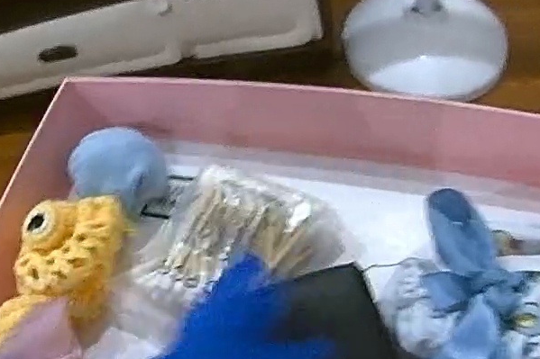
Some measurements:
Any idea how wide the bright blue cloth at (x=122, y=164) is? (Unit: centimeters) 3.1 cm or so.
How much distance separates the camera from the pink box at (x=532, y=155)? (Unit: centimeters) Close to 18.9 cm.
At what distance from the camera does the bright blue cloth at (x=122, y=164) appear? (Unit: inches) Depth: 9.3 in.
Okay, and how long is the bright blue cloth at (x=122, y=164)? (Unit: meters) Roughly 0.045 m at its longest.
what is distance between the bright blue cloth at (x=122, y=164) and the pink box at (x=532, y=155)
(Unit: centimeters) Around 17.0 cm.
